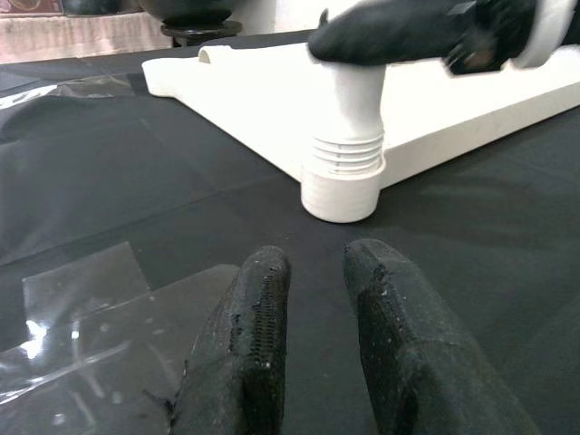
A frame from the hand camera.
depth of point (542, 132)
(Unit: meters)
0.388 m.
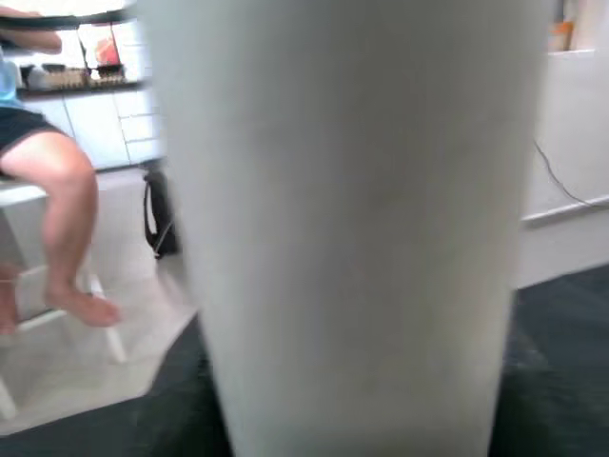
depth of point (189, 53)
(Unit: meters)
0.048 m.
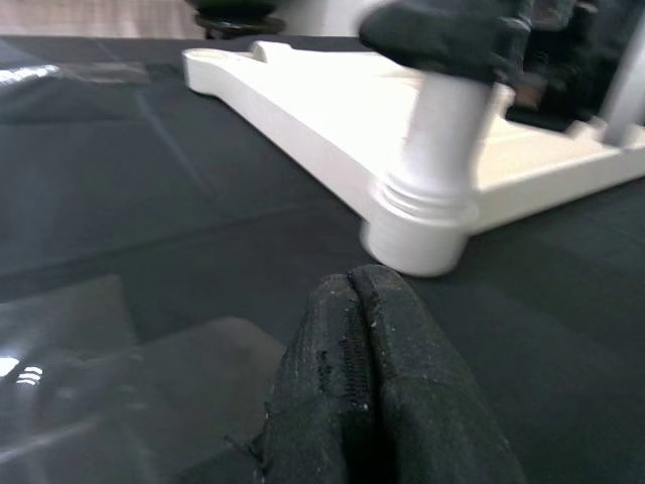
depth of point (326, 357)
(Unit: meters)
0.065 m.
